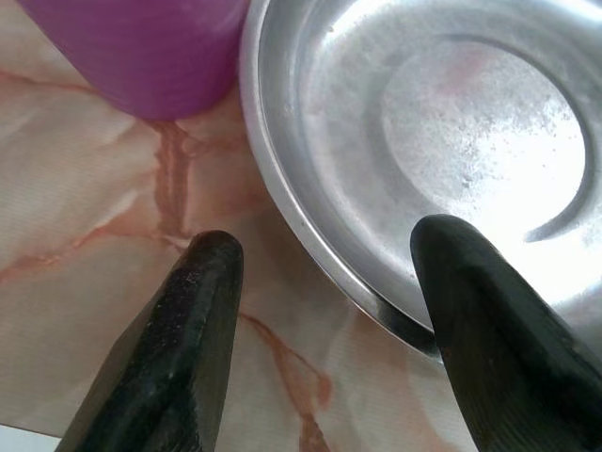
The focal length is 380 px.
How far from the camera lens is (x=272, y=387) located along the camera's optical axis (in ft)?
0.374

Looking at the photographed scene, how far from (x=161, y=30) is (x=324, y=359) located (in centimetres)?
10.0

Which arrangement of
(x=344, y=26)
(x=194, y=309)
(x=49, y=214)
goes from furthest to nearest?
(x=344, y=26) > (x=49, y=214) > (x=194, y=309)

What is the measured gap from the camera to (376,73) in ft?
0.482

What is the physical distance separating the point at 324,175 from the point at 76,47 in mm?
78

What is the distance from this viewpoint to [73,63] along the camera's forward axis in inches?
4.27

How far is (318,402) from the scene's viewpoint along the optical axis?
0.375 feet

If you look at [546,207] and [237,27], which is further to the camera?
[546,207]

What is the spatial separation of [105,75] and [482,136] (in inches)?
5.14

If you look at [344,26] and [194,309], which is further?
[344,26]

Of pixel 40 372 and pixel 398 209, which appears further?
pixel 398 209

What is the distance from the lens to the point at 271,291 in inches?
4.82

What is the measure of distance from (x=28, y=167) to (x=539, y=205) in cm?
18.1

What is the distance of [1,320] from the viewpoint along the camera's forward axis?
0.111 metres

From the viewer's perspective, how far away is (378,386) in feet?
0.387

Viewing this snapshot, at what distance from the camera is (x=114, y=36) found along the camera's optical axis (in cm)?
8.8

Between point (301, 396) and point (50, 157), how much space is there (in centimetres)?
11.4

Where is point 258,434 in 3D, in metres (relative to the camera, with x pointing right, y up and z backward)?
(-0.013, -0.060, -0.109)

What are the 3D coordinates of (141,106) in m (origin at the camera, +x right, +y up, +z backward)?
(-0.054, 0.039, -0.125)

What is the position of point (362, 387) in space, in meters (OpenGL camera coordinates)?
(0.018, -0.050, -0.117)

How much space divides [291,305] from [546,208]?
0.102 metres

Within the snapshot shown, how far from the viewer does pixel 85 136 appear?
5.25 inches

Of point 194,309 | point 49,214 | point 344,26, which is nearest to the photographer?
point 194,309
